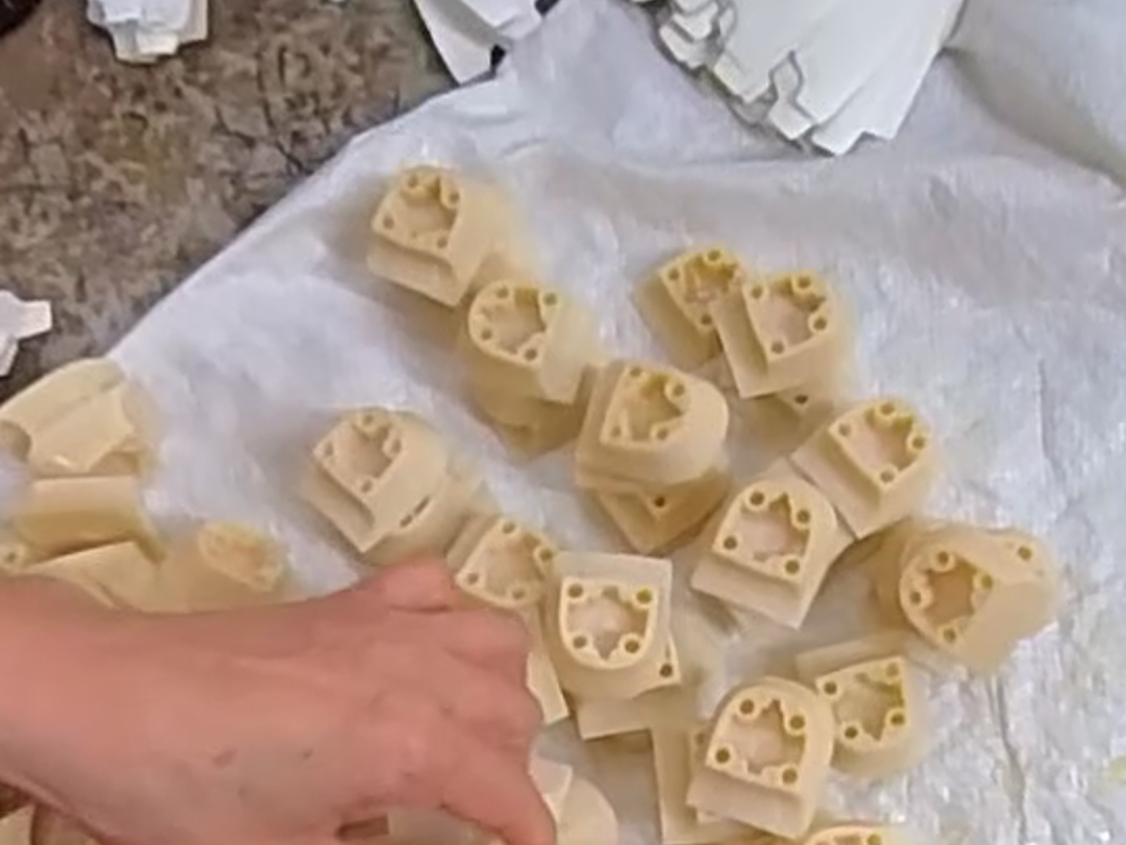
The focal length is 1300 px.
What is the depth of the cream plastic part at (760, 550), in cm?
42.1
